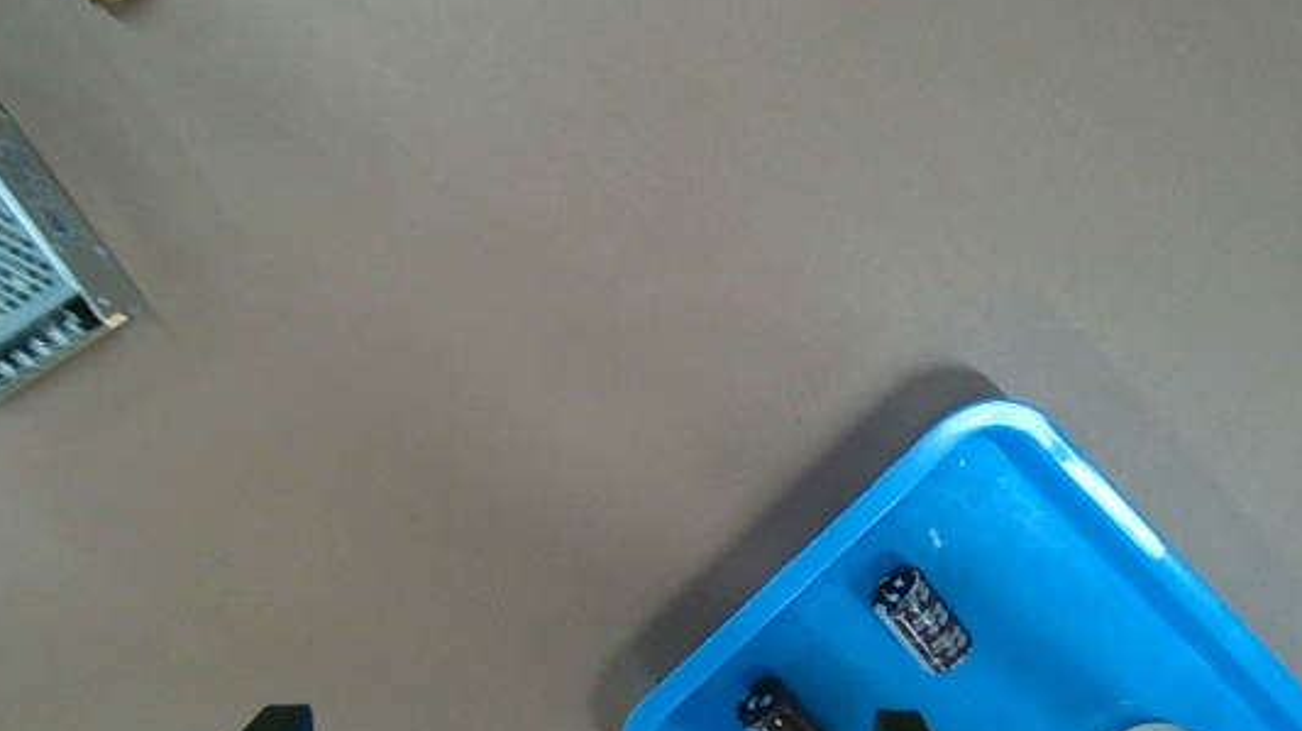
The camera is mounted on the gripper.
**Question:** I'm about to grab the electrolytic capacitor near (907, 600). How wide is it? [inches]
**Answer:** 1.1 in

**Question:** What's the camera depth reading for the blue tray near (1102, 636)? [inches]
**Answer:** 19.3 in

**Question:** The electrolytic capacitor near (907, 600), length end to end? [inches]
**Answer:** 2.1 in

